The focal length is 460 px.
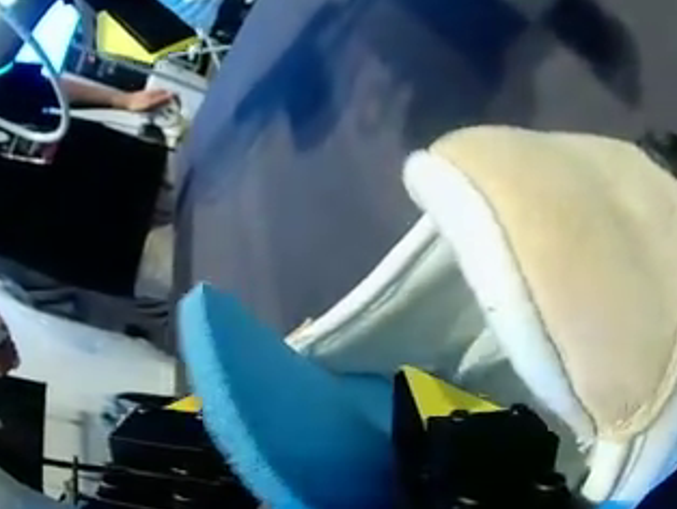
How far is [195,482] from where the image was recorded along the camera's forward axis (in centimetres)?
7.2

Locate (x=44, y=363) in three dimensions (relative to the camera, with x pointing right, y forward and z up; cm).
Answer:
(-192.7, 249.2, -77.6)

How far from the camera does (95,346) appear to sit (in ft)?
9.39

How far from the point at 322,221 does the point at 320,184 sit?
0.106ft

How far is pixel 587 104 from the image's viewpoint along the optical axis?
16.2 cm

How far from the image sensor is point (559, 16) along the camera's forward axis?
0.18 m

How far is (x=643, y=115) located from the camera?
139mm

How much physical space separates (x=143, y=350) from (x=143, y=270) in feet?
8.51

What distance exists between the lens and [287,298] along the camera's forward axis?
1.122 feet

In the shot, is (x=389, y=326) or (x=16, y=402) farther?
(x=16, y=402)

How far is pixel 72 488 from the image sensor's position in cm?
89.7

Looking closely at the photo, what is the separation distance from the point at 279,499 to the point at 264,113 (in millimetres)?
466

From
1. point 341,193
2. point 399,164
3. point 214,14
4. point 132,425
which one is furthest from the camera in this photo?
point 214,14

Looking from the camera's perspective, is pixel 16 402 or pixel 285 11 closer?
pixel 285 11

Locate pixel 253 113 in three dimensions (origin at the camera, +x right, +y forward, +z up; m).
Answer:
(-0.102, 0.515, 0.167)

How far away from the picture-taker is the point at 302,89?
408 mm

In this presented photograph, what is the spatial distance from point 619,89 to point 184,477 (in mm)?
193
